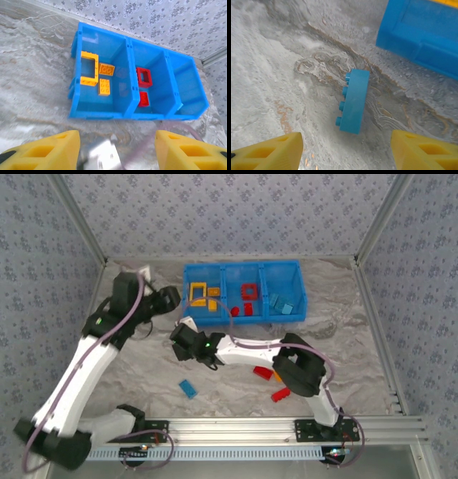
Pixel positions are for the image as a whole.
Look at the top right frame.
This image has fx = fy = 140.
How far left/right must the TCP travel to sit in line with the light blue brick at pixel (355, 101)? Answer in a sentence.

The horizontal offset in the image from the tool tip to the light blue brick at pixel (355, 101) is 0.009 m right.

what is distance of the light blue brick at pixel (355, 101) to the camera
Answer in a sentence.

The distance between the lens and the light blue brick at pixel (355, 101) is 0.136 m.

